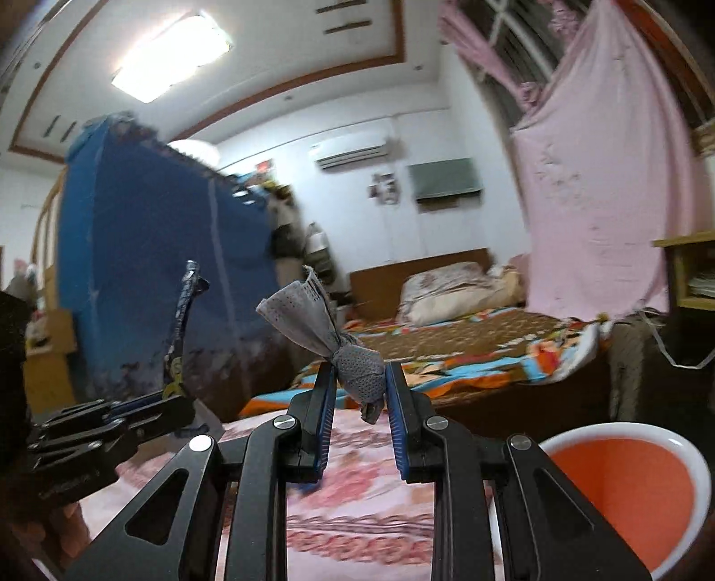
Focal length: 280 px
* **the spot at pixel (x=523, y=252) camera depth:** 1.82 m
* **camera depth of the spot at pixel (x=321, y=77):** 2.41 m
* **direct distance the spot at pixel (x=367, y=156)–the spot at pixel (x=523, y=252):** 1.84 m
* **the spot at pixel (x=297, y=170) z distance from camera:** 2.89 m
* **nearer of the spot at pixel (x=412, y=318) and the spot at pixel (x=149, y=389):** the spot at pixel (x=149, y=389)
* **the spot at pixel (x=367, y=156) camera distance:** 2.71 m
